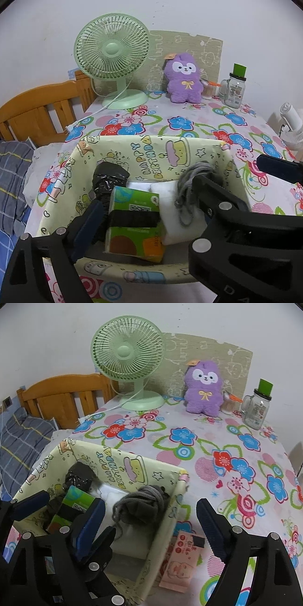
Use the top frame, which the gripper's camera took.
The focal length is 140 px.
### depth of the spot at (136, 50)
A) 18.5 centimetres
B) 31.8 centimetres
B) 31.8 centimetres

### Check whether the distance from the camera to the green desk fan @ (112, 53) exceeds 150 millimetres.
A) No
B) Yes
B) Yes

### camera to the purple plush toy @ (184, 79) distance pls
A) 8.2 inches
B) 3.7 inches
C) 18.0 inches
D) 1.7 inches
C) 18.0 inches

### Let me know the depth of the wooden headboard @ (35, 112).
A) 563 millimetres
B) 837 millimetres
A) 563 millimetres

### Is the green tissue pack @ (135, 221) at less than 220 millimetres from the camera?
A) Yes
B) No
A) Yes

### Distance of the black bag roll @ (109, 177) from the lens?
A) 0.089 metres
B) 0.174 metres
B) 0.174 metres

